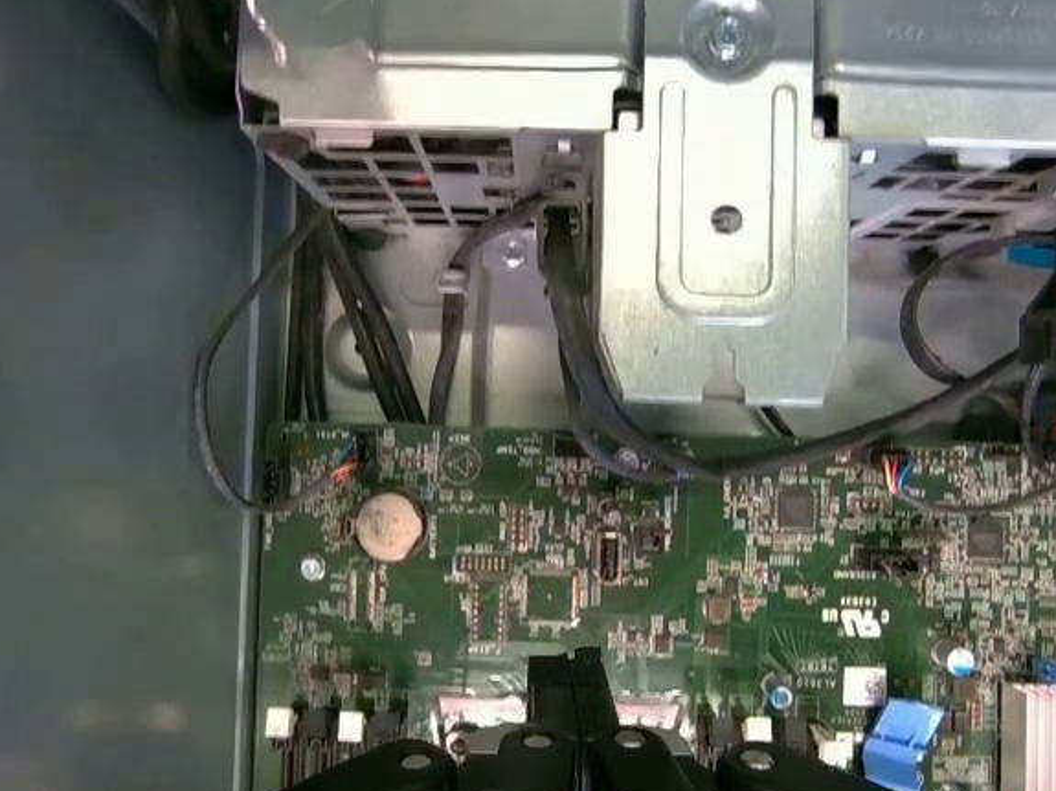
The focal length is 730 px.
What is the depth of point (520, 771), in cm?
9.5
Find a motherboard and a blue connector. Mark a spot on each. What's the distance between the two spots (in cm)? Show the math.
Motherboard: at (752, 606), depth ≈ 21.9 cm
Blue connector: at (898, 742), depth ≈ 21.4 cm
Offset across the image ≈ 5.8 cm
Depth offset = 21.9 - 21.4 = 0.5 cm
Total distance = √(offset across the image² + depth offset²) = √(5.8² + 0.5²) = 5.8 cm
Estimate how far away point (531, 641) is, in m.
0.22
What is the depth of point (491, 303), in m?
0.24
